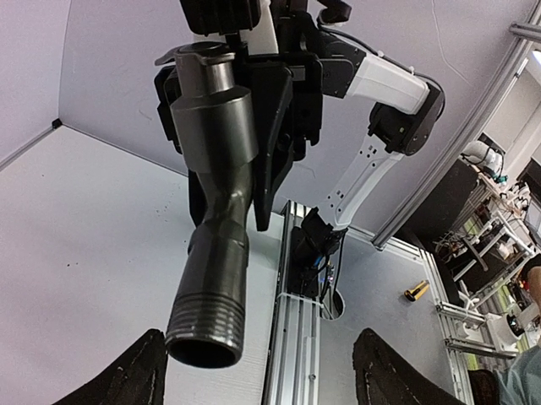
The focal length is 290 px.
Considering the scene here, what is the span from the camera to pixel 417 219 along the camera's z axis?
4.537 feet

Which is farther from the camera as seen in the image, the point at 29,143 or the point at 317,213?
the point at 29,143

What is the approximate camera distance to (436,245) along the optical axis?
2315 millimetres

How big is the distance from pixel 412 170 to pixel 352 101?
0.822 feet

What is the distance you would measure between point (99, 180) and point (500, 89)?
0.98m

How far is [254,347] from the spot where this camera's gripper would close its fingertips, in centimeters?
43.0

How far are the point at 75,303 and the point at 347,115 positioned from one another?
2.207 feet

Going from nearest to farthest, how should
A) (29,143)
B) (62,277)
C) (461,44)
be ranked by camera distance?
(62,277) → (461,44) → (29,143)

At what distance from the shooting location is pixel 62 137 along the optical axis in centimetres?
65.8

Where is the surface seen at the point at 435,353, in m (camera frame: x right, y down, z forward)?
(0.446, 0.403, 0.578)

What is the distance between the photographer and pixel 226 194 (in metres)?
0.10

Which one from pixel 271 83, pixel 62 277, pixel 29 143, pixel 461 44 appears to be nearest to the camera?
pixel 271 83

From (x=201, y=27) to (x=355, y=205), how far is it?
1.498ft

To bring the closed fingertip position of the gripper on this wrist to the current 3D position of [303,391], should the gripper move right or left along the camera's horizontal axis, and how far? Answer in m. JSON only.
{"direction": "right", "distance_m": 0.069}

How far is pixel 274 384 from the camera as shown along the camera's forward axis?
0.41 metres

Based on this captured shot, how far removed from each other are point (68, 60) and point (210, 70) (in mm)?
811

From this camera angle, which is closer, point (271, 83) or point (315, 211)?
point (271, 83)

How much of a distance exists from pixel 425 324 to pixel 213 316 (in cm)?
80.0

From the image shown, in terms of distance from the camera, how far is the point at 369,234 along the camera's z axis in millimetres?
827

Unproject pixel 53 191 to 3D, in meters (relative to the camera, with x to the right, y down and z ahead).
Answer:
(-0.467, -0.015, 0.525)

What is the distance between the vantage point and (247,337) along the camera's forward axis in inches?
18.72

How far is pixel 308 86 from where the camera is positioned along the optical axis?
0.534ft

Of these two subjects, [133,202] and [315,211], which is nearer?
[315,211]

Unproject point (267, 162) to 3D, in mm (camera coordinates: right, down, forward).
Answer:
(2, -15, 120)

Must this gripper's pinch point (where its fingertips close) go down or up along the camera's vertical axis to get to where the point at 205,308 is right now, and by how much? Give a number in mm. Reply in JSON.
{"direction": "up", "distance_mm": 24}

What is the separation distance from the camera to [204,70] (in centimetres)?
9.0

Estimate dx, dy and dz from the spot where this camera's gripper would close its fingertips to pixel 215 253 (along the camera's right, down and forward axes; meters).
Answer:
(-0.014, -0.035, -0.011)
